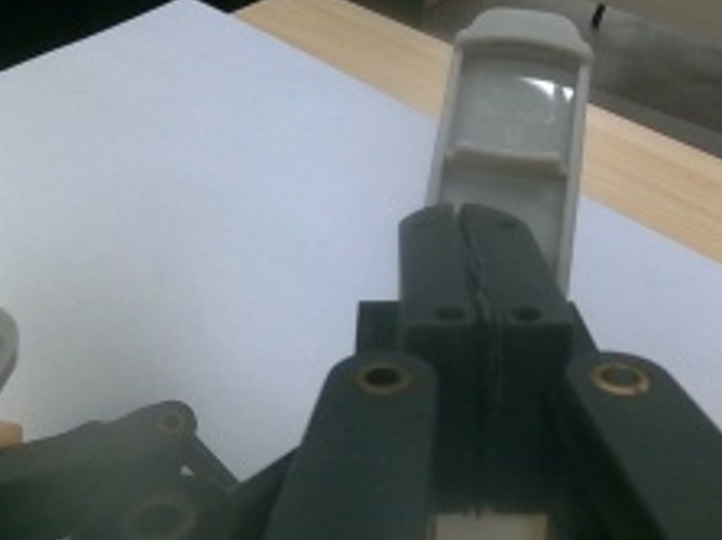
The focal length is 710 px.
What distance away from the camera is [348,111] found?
360mm

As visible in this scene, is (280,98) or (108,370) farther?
(280,98)

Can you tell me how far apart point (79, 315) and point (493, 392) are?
0.224m

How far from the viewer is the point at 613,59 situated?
1678 mm

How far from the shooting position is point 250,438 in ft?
0.765

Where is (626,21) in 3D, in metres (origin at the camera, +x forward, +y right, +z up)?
(1.811, 0.712, 0.668)

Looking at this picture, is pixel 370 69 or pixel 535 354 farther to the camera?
pixel 370 69

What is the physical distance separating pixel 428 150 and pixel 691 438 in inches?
11.18

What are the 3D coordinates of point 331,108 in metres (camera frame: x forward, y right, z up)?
(0.363, -0.015, 0.084)

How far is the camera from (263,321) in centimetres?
26.6

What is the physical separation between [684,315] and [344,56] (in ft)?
0.880

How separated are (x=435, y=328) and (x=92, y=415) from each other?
0.622 ft

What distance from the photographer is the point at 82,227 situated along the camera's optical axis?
0.996 feet

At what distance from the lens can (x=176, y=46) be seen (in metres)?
0.410

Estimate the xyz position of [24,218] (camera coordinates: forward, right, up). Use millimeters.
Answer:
(308, -145, 23)

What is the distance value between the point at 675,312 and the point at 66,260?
24.1 centimetres

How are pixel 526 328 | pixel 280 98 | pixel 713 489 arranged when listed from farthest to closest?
pixel 280 98 > pixel 526 328 > pixel 713 489

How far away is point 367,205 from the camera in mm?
309

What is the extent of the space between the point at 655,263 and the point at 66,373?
0.747 ft

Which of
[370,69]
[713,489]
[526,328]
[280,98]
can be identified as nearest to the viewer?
[713,489]

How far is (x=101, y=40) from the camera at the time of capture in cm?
41.7

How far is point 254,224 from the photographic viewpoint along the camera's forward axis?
30.3 cm
